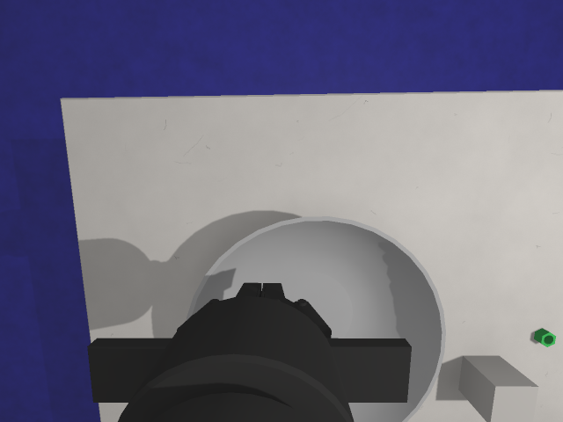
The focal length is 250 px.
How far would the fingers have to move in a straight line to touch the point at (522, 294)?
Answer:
24.4 cm.
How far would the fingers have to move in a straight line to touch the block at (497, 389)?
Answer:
20.9 cm.
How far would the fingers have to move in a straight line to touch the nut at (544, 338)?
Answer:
27.7 cm.
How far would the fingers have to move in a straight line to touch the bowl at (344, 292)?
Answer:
9.4 cm.
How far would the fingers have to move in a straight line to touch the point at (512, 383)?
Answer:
22.1 cm.
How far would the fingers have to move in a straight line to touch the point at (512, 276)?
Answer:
23.1 cm.
